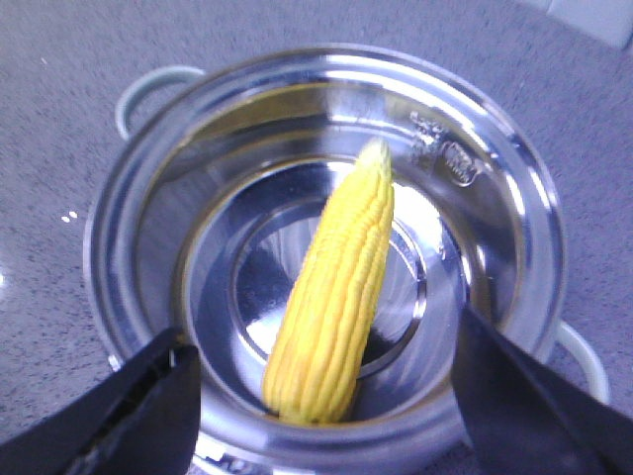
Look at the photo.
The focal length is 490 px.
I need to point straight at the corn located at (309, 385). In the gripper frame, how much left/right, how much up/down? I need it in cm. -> It's 0.6 centimeters left and 8.8 centimeters down.
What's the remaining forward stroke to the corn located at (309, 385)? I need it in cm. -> The corn located at (309, 385): 10.1 centimeters.
